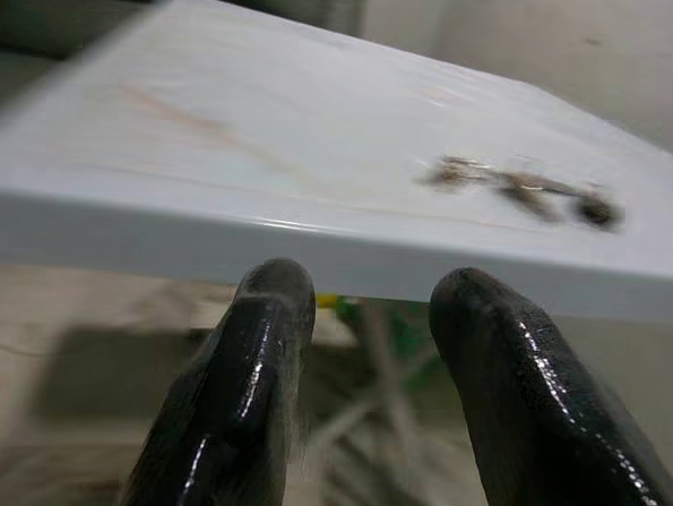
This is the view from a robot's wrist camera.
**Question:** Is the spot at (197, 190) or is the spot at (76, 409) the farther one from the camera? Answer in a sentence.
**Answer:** That would be the spot at (76, 409).

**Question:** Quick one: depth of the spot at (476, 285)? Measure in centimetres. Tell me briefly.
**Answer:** Approximately 9.0 centimetres.

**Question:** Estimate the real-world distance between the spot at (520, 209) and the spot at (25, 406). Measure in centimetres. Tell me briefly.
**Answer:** Looks like 95.9 centimetres.

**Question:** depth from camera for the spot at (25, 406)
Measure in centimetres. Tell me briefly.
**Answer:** Roughly 88.0 centimetres from the viewpoint.

